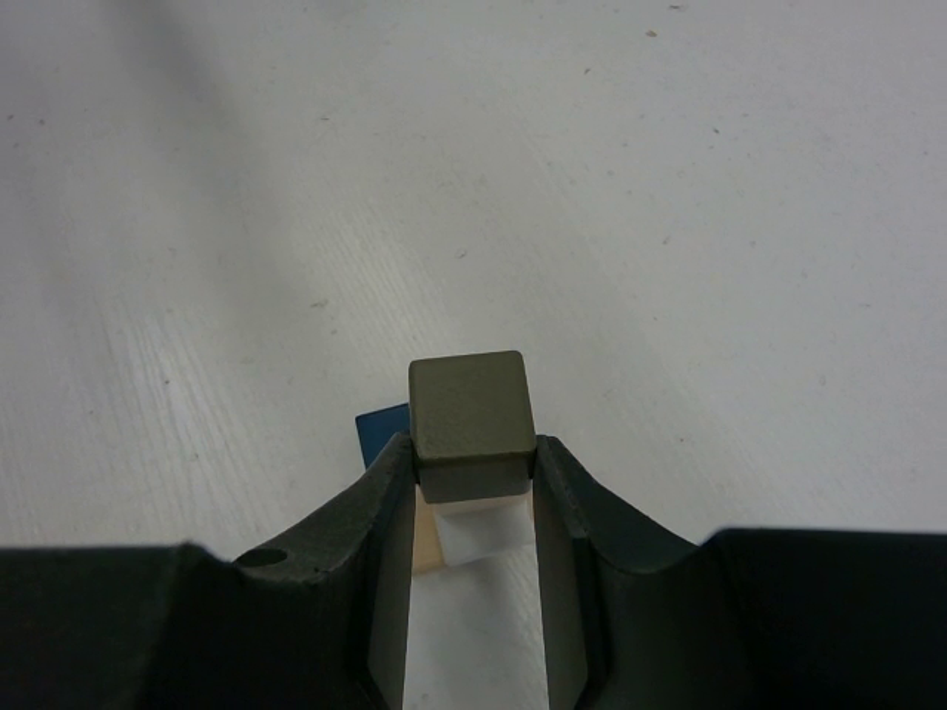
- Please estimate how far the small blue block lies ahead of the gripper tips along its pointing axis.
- Still 1.5 in.
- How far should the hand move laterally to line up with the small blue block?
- Roughly 1.5 in to the left.
